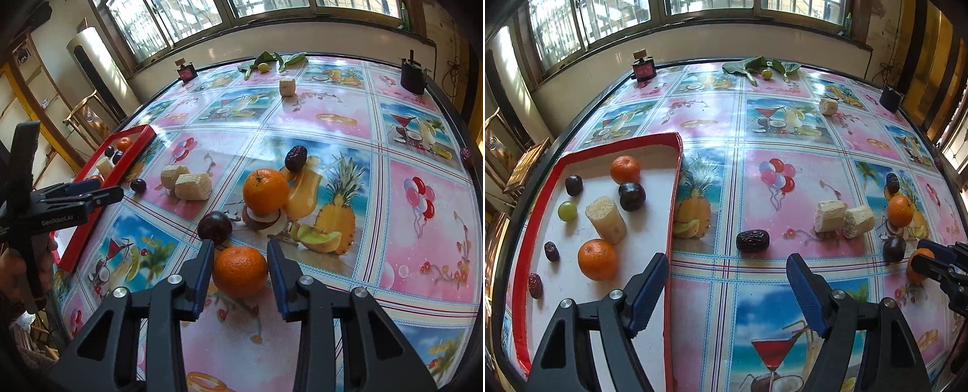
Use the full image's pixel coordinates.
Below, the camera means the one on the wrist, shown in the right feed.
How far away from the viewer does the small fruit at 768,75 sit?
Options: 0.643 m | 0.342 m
0.342 m
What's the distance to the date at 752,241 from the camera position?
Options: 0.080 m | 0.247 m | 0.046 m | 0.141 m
0.141 m
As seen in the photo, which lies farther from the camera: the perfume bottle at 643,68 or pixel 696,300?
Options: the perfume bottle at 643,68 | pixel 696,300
the perfume bottle at 643,68
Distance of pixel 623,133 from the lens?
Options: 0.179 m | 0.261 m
0.261 m
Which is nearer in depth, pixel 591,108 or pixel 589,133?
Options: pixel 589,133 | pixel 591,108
pixel 589,133
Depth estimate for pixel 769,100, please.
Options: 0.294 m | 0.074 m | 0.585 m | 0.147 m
0.294 m
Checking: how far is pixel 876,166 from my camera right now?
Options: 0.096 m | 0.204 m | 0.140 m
0.204 m
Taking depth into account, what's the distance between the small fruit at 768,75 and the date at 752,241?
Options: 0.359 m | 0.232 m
0.359 m
